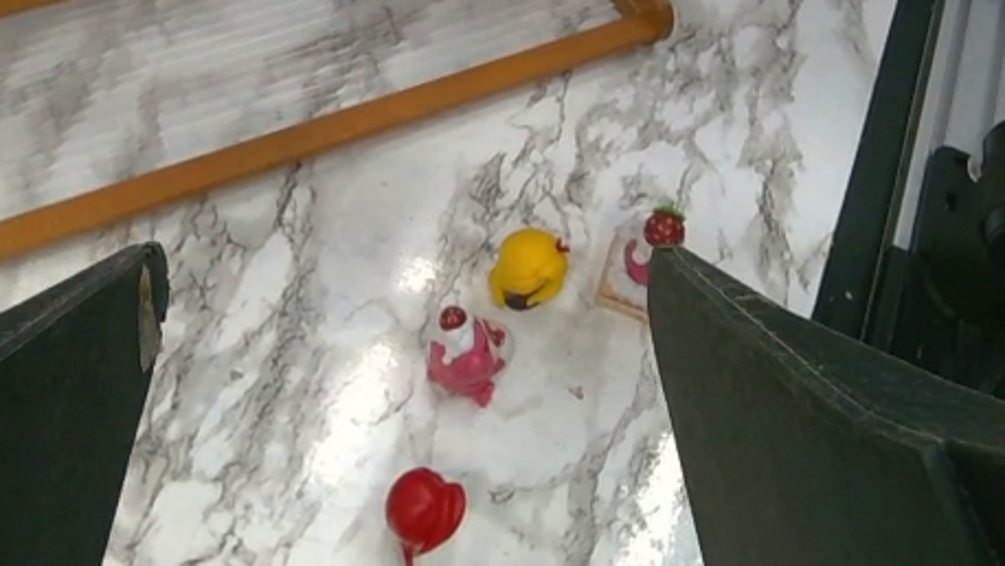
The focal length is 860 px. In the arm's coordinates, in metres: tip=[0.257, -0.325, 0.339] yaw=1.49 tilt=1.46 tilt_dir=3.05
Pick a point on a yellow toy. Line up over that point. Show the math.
Yellow toy: at (529, 273)
Going straight down, the gripper lands at: (371, 560)
Error right in the picture: about 0.076 m
Error up in the picture: about 0.131 m
Picture right, in the arm's axes = (cos(yaw), sin(yaw)) = (cos(1.49), sin(1.49)) = (0.081, 0.997)
Picture up, in the arm's axes = (-sin(yaw), cos(yaw)) = (-0.997, 0.081)
Move = error right * picture right + error up * picture up = 0.076 * (0.081, 0.997) + 0.131 * (-0.997, 0.081) = (-0.124, 0.086) m
Target = tip + move = (0.257, -0.325) + (-0.124, 0.086) = (0.133, -0.239) m
Length of the move = sqrt((-0.124)^2 + 0.086^2) = 0.151 m
Lined up before moving (within 0.02 m)? 0.151 >= 0.02, so no
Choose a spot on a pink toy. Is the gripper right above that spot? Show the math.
Pink toy: at (466, 360)
Going straight down, the gripper lands at: (371, 560)
Error right in the picture: about 0.042 m
Error up in the picture: about 0.082 m
Picture right, in the arm's axes = (cos(yaw), sin(yaw)) = (cos(1.49), sin(1.49)) = (0.081, 0.997)
Picture up, in the arm's axes = (-sin(yaw), cos(yaw)) = (-0.997, 0.081)
Move = error right * picture right + error up * picture up = 0.042 * (0.081, 0.997) + 0.082 * (-0.997, 0.081) = (-0.078, 0.049) m
Target = tip + move = (0.257, -0.325) + (-0.078, 0.049) = (0.179, -0.276) m
Length of the move = sqrt((-0.078)^2 + 0.049^2) = 0.092 m
Lined up (within 0.02 m)? 0.092 >= 0.02, so no
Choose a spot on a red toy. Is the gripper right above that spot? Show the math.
Red toy: at (426, 503)
Going straight down, the gripper lands at: (371, 560)
Error right in the picture: about 0.024 m
Error up in the picture: about 0.017 m
Picture right, in the arm's axes = (cos(yaw), sin(yaw)) = (cos(1.49), sin(1.49)) = (0.081, 0.997)
Picture up, in the arm's axes = (-sin(yaw), cos(yaw)) = (-0.997, 0.081)
Move = error right * picture right + error up * picture up = 0.024 * (0.081, 0.997) + 0.017 * (-0.997, 0.081) = (-0.015, 0.025) m
Target = tip + move = (0.257, -0.325) + (-0.015, 0.025) = (0.242, -0.300) m
Length of the move = sqrt((-0.015)^2 + 0.025^2) = 0.029 m
Lined up (within 0.02 m)? 0.029 >= 0.02, so no
